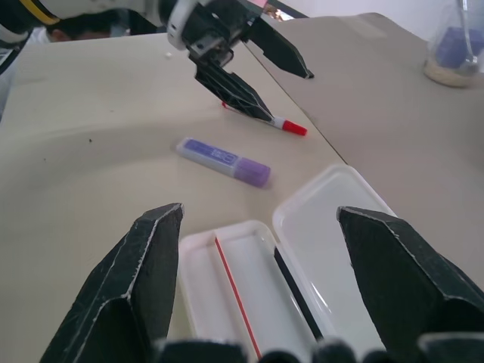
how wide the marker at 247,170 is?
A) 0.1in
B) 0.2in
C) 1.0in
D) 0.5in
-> C) 1.0in
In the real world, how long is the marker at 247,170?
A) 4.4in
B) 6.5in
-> A) 4.4in
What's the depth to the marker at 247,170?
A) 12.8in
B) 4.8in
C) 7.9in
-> A) 12.8in
